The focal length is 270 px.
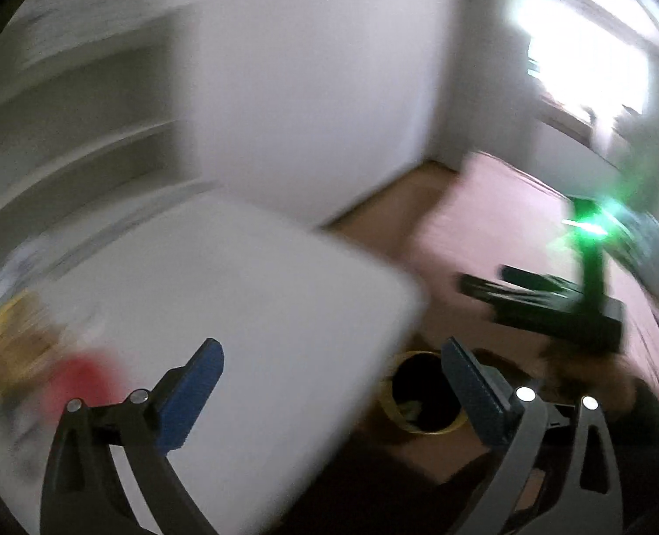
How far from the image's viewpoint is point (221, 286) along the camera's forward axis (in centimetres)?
28.3

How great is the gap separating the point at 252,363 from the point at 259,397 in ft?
0.110

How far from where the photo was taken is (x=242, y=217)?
385 millimetres

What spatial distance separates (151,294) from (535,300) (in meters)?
0.374

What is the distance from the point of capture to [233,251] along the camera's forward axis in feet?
1.078

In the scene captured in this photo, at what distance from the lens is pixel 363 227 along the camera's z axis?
61.22 inches

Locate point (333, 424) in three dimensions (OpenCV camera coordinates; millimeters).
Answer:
(4, 125, 189)

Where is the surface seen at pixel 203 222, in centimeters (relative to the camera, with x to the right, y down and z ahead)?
(-18.7, -6.6, 36.7)

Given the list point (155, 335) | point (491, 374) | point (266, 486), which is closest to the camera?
point (491, 374)

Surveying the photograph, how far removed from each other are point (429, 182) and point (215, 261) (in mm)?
2354

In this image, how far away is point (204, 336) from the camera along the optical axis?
23.4 cm

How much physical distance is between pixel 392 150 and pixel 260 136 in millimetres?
1144

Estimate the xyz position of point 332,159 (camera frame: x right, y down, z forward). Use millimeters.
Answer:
(12, -478, 1127)

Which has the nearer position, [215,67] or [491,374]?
[491,374]

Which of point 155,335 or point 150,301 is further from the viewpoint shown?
point 150,301

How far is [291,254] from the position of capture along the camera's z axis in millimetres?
333

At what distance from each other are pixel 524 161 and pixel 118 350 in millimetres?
3143

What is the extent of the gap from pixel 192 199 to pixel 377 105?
1185mm

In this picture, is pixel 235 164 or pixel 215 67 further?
pixel 235 164

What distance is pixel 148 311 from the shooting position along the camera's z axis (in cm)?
24.1

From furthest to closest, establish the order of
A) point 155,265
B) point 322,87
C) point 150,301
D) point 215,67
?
point 322,87 → point 215,67 → point 155,265 → point 150,301

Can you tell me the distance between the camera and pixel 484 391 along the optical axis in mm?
68

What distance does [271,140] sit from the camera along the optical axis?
31.09 inches
